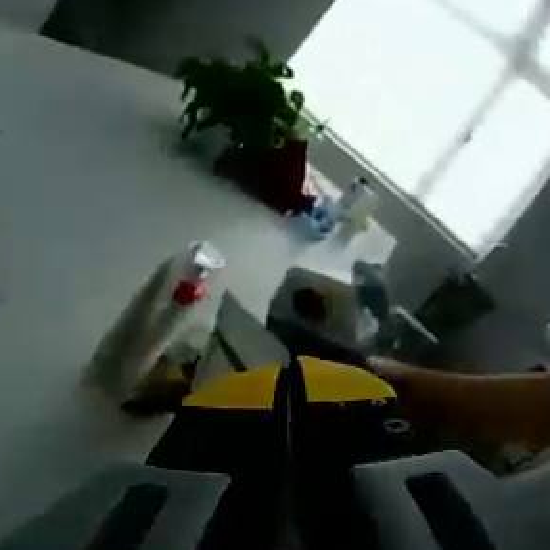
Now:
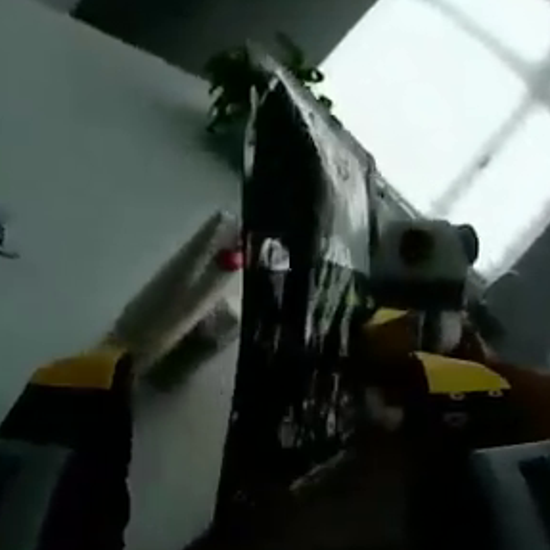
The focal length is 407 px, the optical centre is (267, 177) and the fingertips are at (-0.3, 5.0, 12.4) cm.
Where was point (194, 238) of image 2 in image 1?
[159, 271]
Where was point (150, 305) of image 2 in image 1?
[122, 338]
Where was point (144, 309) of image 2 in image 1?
[117, 341]
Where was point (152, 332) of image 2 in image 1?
[127, 363]
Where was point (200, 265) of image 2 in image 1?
[163, 299]
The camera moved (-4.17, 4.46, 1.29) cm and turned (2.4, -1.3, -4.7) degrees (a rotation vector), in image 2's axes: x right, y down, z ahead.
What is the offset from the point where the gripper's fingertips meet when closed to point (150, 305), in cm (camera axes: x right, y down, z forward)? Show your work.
In image 1: (122, 338)
Lens distortion: too large to triangulate
Estimated depth ≈ 31.5 cm
Right of the camera ≈ -9.7 cm
Down from the camera ≈ 10.6 cm
Offset = (right, down, depth) - fingertips = (-9.7, 10.6, 31.5) - (-0.3, 5.0, 12.4) = (-9.4, 5.6, 19.1) cm
If I closed now, would that point be between the fingertips? no
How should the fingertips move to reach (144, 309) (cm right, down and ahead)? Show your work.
In image 1: (117, 341)
Lens distortion: too large to triangulate
Estimated depth ≈ 31.6 cm
Right of the camera ≈ -10.2 cm
Down from the camera ≈ 11.0 cm
Offset = (right, down, depth) - fingertips = (-10.2, 11.0, 31.6) - (-0.3, 5.0, 12.4) = (-9.9, 6.0, 19.2) cm
If I closed now, would that point be between the fingertips? no
